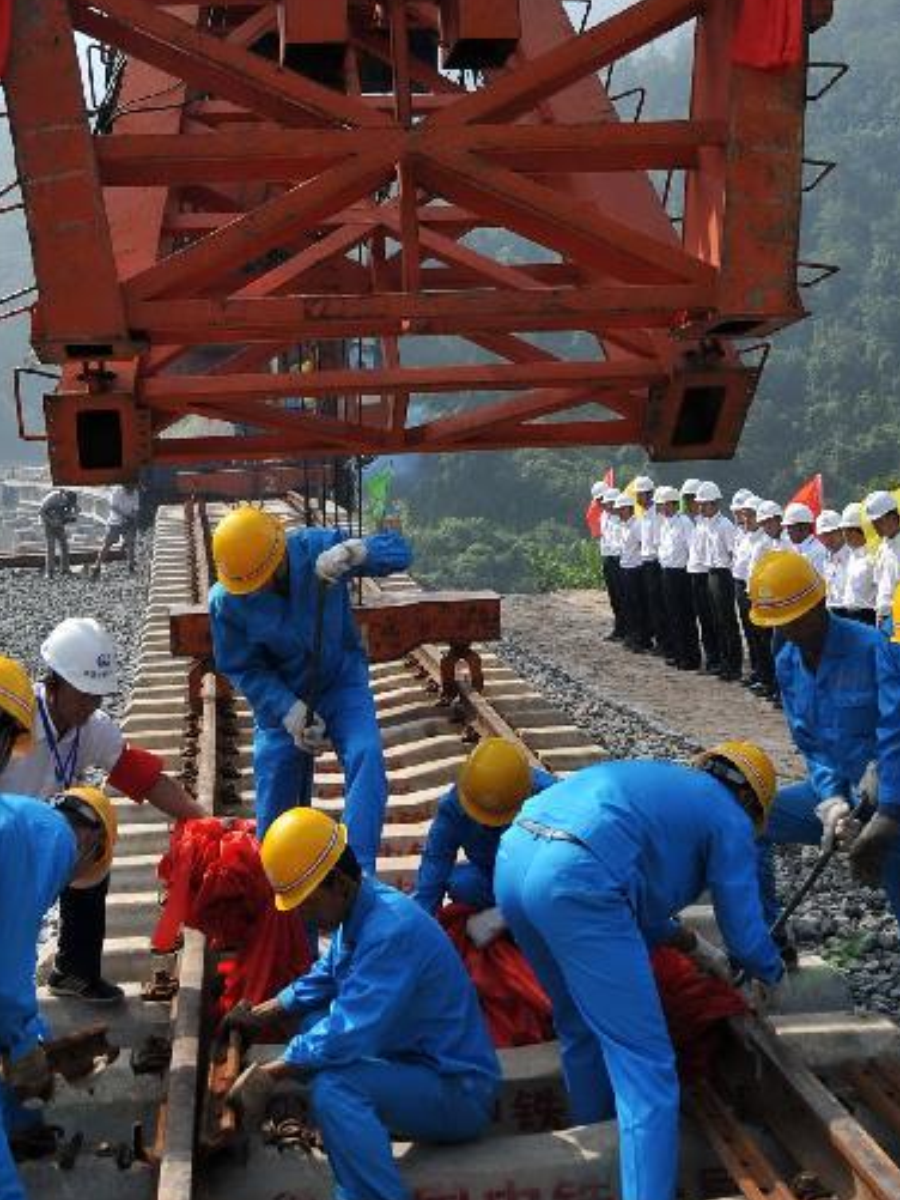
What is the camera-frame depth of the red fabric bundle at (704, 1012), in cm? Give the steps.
Opposite edges: (664, 944), (699, 1070)
Actual size across the line of sight ≈ 32.6 cm
Size in pixels = √((699 − 664)² + (1070 − 944)²) = 131 px
Focal length ≈ 1610 px
Depth = focal length × actual size ÷ size in pixels = 1610 × 32.6 ÷ 131 = 400.7 cm
